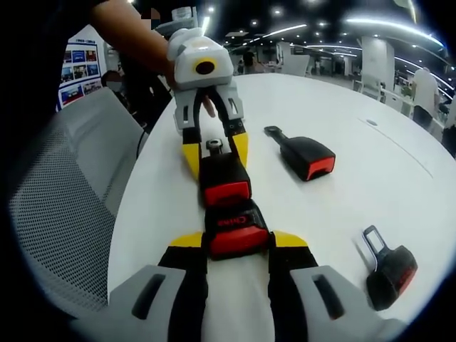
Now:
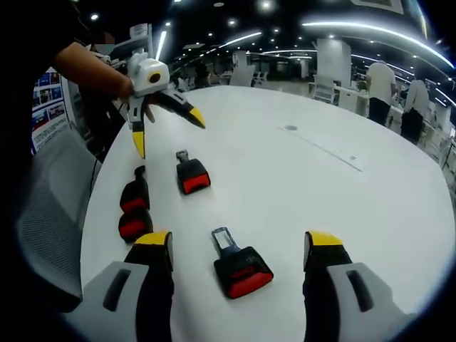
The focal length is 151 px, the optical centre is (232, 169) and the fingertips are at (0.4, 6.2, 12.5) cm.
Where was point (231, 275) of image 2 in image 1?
[399, 280]
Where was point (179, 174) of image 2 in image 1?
[299, 153]
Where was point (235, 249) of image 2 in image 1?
[387, 251]
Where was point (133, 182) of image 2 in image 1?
[210, 158]
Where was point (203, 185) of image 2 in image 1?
[325, 171]
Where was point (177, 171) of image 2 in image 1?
[286, 149]
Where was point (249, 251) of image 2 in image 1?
[404, 252]
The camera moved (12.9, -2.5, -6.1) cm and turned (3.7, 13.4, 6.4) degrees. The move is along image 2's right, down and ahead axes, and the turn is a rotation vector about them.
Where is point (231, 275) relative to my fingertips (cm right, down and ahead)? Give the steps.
Match in image 1: (399, 280)
Lens distortion: too large to triangulate
Depth: about 11.8 cm
Right of the camera: about -0.1 cm
Down from the camera: about 10.2 cm
Offset = (right, down, depth) - fingertips = (-0.1, 10.2, 11.8) - (0.4, 6.2, 12.5) = (-0.5, 4.0, -0.7) cm
Between the fingers? no
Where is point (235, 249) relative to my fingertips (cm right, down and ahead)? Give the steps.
Match in image 1: (387, 251)
Lens distortion: too large to triangulate
Depth: about 15.0 cm
Right of the camera: about 0.3 cm
Down from the camera: about 8.9 cm
Offset = (right, down, depth) - fingertips = (0.3, 8.9, 15.0) - (0.4, 6.2, 12.5) = (-0.1, 2.7, 2.5) cm
Between the fingers? no
